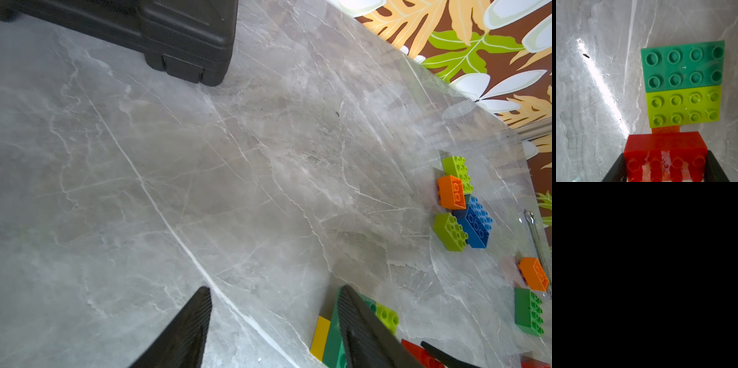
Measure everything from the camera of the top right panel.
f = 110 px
> Along whichever side is longest, how long is the lime brick seen at x=683, y=106? Round it. Spell it out.
six centimetres
> Jaw opening for the lime brick seen at x=683, y=106? Round it. Spell it out.
three centimetres
